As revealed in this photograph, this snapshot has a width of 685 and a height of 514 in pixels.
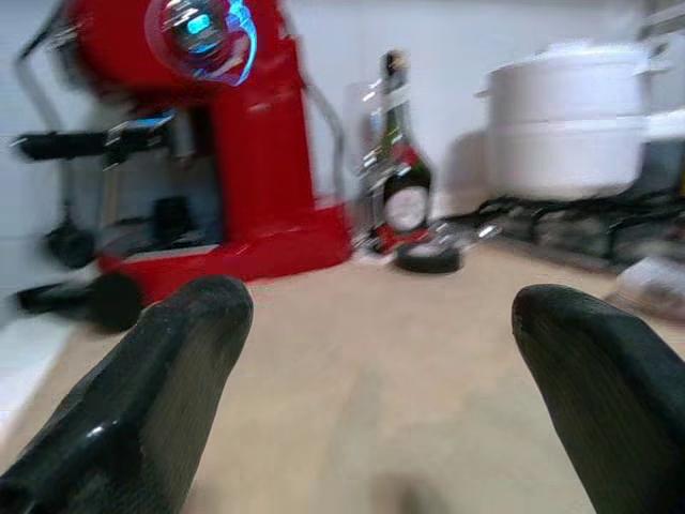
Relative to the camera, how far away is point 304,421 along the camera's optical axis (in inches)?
8.16

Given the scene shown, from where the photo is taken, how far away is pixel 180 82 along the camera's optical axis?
0.374 meters

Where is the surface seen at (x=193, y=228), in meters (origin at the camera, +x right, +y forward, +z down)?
(-0.183, 0.521, -0.038)

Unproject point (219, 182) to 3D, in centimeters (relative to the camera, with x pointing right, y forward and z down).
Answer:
(-12.4, 42.8, -7.7)

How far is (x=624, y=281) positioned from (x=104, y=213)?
0.445 m

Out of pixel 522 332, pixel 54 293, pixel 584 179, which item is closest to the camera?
pixel 522 332

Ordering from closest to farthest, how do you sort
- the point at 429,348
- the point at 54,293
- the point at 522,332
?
the point at 522,332 < the point at 429,348 < the point at 54,293

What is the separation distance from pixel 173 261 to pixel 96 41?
0.191 m

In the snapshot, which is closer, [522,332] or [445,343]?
[522,332]

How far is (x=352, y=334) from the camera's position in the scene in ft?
0.975

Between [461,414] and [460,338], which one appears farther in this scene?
[460,338]

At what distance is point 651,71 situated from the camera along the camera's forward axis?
502mm

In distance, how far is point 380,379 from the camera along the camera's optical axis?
24.0 centimetres

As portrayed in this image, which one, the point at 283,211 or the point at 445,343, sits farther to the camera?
the point at 283,211

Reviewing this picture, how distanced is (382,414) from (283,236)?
0.252 meters

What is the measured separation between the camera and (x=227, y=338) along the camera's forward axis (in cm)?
8.8

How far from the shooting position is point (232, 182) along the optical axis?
0.409 m

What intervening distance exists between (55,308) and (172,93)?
0.706 feet

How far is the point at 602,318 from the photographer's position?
0.244ft

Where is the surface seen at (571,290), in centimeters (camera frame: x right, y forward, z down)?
(4.6, 9.0, 0.6)

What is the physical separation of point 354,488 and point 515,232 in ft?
1.341

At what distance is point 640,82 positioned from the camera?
19.74 inches

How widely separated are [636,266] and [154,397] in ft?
1.102
